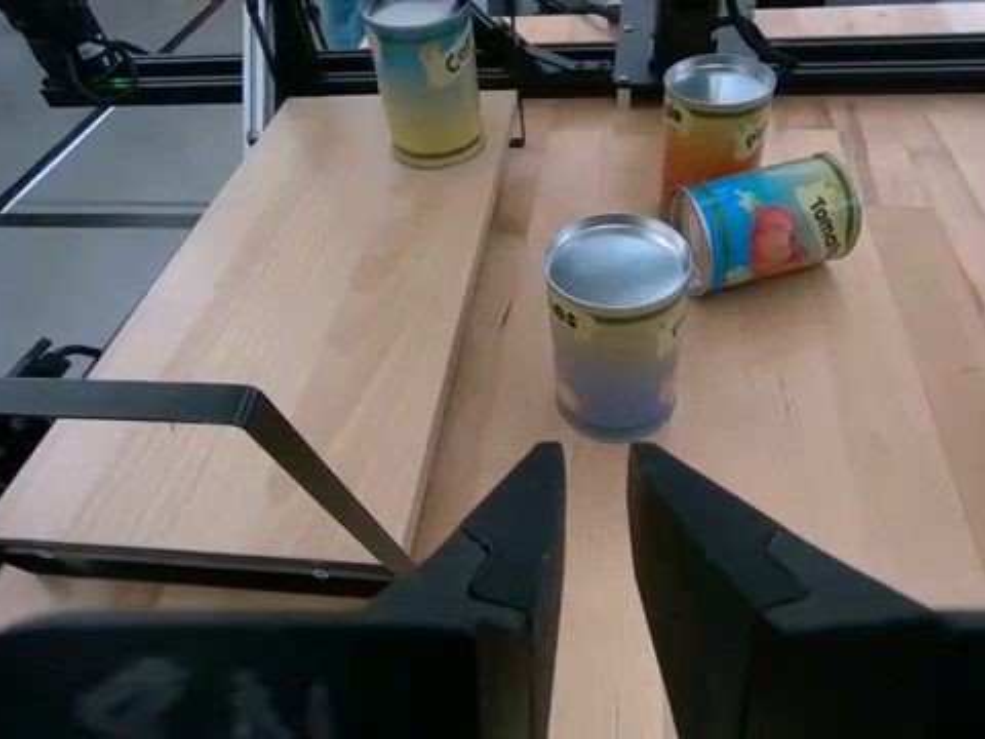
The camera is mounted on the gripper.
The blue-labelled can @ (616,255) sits 214 mm from the gripper's fingertips.
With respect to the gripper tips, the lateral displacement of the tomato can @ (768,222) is 120 mm to the right.
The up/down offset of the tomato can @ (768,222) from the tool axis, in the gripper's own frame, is 1 mm up.
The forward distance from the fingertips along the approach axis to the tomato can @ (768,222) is 291 mm.
